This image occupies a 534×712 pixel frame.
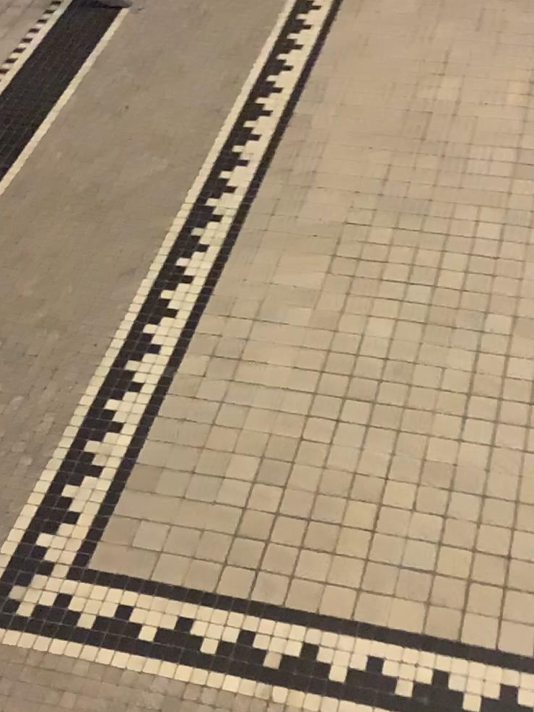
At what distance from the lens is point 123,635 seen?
4.59ft

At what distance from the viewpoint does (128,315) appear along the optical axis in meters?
1.79

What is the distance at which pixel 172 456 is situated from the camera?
1.59 meters

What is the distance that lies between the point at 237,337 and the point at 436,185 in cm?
49

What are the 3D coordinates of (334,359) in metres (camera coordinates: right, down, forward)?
(0.10, 0.00, 1.70)

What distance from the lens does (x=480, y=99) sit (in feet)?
7.03

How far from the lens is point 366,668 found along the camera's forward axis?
135 centimetres

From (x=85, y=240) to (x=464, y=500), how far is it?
0.80 m

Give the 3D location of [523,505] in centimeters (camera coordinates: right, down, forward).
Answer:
(34, 20, 149)

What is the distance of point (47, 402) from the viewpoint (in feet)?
5.48

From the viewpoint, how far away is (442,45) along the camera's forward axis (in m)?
2.28

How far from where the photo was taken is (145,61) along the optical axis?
231cm

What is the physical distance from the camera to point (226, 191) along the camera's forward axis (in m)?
2.00

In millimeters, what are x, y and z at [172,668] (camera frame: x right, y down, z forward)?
(-111, 367, 1363)
